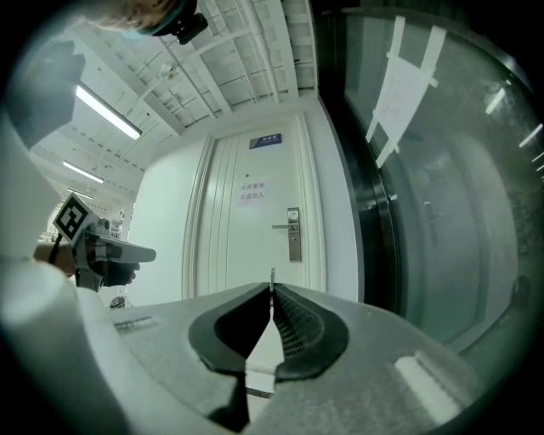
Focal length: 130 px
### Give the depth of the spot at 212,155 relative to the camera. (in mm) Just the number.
1169

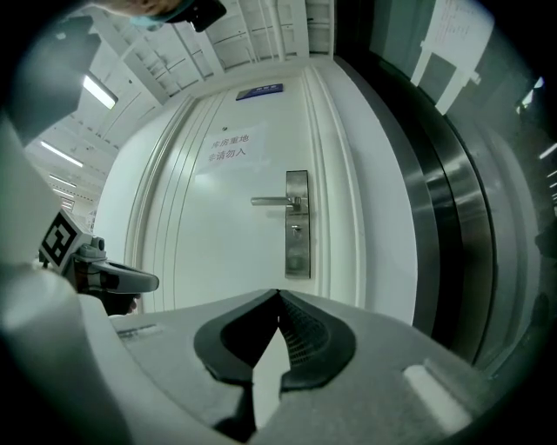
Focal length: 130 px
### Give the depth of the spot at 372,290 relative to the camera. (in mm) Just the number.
267

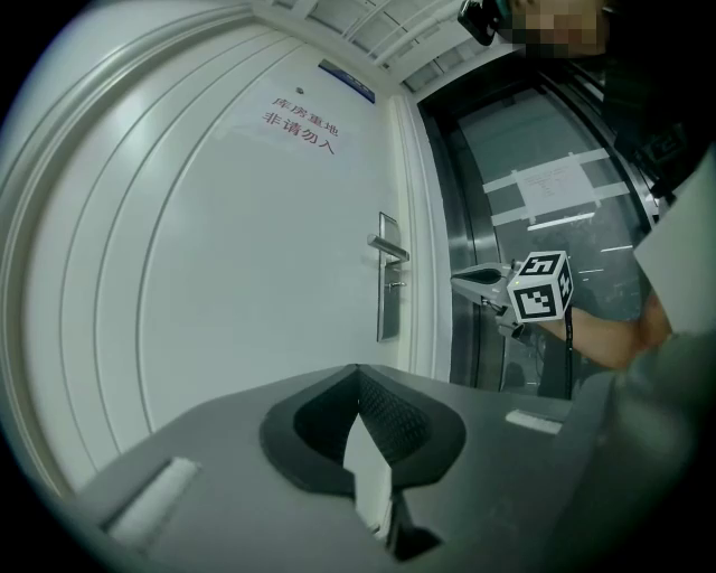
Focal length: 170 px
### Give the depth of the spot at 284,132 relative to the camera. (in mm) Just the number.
279

